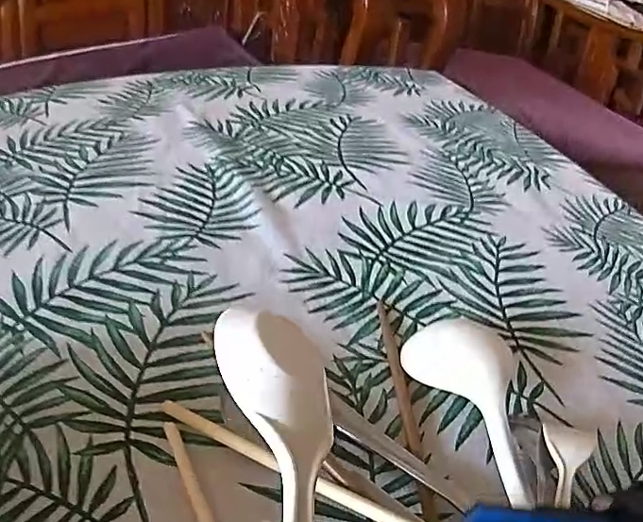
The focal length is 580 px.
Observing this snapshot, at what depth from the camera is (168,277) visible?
30.2cm

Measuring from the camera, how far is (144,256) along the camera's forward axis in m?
0.32

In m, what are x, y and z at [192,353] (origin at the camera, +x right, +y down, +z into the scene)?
(-0.059, 0.041, 0.258)

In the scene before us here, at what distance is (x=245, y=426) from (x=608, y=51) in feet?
4.48

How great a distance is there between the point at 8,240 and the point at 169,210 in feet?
0.34

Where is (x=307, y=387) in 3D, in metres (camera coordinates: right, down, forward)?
(-0.003, 0.029, 0.132)

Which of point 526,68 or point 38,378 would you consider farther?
point 526,68

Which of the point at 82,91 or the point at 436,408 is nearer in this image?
the point at 436,408

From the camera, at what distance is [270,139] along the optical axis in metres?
0.46

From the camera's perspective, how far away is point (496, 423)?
0.748ft

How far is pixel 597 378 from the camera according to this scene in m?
0.29

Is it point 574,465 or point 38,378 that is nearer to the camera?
point 574,465

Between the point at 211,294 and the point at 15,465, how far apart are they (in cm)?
13.2

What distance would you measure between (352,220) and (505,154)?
0.754 ft

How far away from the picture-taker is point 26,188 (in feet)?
1.20

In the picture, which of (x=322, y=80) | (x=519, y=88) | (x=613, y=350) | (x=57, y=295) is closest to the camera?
(x=57, y=295)

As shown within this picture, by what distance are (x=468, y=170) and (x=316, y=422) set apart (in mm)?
388

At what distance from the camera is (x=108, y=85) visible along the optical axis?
21.31 inches

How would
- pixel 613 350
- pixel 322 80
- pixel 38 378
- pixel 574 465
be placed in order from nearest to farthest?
pixel 574 465, pixel 38 378, pixel 613 350, pixel 322 80

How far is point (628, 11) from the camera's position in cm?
146.6

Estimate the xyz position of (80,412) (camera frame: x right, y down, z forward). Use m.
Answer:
(-0.101, 0.060, 0.221)

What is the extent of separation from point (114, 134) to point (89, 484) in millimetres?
324

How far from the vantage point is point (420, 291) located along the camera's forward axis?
1.055 ft
